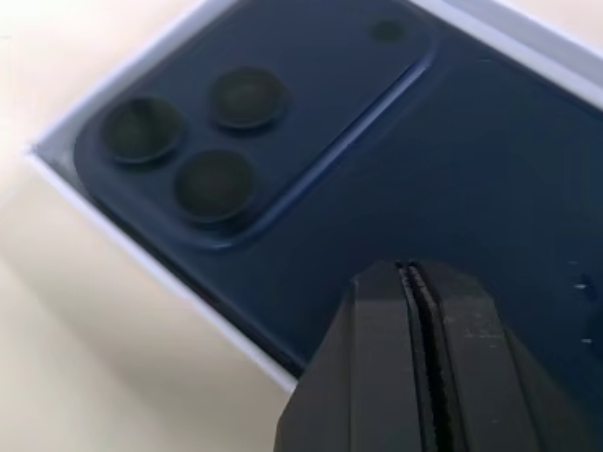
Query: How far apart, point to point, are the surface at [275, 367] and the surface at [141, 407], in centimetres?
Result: Approximately 3.0 cm
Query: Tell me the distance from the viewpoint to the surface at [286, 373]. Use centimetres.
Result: Approximately 10.8 cm
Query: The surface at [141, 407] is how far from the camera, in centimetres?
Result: Approximately 12.1 cm
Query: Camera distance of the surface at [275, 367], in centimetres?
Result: Approximately 10.8 cm
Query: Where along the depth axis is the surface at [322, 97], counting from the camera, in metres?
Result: Approximately 0.132 m
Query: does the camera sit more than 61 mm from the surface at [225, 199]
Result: Yes
